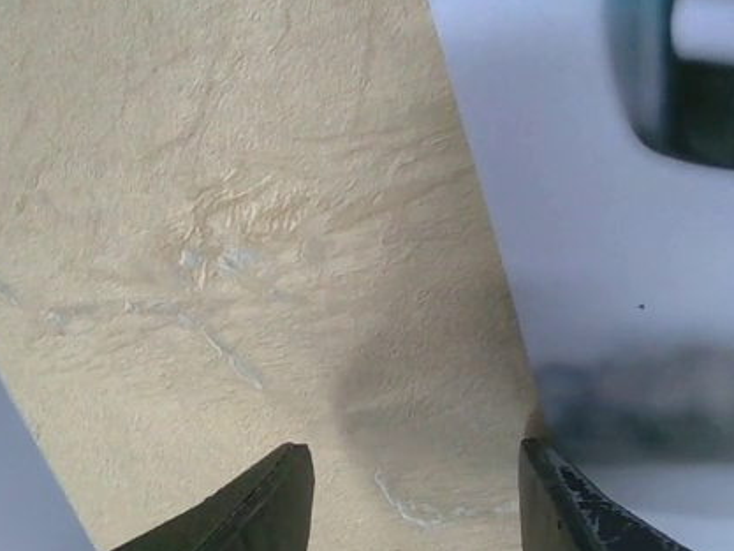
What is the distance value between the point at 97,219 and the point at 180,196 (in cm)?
2.3

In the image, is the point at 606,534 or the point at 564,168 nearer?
the point at 606,534

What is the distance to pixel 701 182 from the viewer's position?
108 mm

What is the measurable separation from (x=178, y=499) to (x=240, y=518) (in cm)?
10.9

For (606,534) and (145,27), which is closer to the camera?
(606,534)

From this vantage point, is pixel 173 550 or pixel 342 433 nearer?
pixel 173 550

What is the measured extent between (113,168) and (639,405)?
0.367 ft

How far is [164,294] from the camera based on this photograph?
16.9 cm

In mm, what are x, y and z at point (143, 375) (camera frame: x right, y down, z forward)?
(-52, 24, 183)

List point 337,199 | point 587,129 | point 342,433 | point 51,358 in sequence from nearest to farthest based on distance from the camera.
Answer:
point 587,129 < point 337,199 < point 342,433 < point 51,358

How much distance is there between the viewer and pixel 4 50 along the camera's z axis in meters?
0.157

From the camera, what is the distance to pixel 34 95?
6.27 inches

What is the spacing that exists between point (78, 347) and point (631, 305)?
130 millimetres

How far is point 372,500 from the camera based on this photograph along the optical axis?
0.171 metres

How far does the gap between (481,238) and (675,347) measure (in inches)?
1.49

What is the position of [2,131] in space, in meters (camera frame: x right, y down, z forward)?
(-0.074, -0.029, 0.167)

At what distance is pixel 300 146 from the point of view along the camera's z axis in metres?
0.139

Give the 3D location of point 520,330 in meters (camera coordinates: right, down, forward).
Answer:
(0.028, 0.010, 0.135)

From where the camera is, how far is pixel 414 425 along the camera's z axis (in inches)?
6.17

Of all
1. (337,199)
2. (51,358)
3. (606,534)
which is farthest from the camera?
(51,358)

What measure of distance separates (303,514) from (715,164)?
0.291ft

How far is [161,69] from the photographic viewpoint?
144 mm

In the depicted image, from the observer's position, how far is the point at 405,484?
0.165 m
